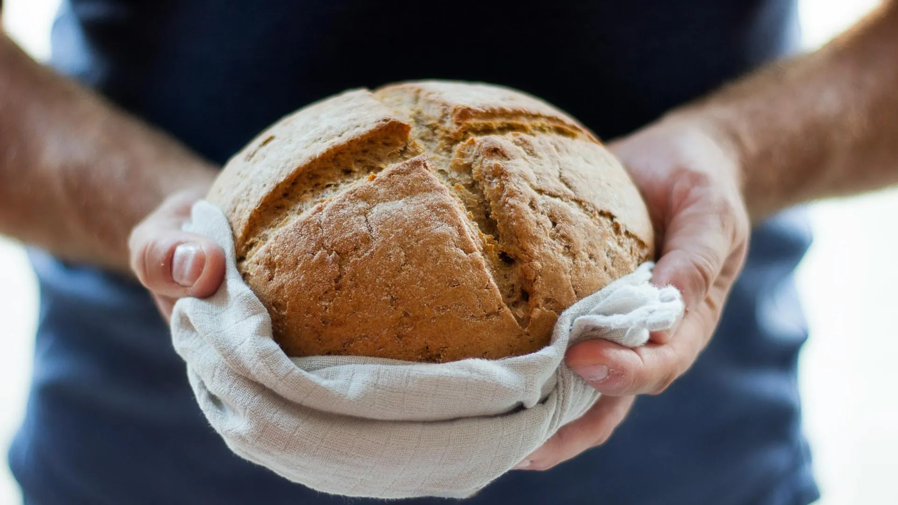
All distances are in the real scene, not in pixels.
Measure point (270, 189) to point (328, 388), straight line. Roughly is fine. 4 inches
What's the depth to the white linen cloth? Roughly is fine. 16 inches
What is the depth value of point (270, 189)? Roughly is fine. 18 inches
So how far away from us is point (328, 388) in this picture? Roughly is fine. 16 inches
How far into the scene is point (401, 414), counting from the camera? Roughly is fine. 16 inches
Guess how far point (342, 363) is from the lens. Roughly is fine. 17 inches
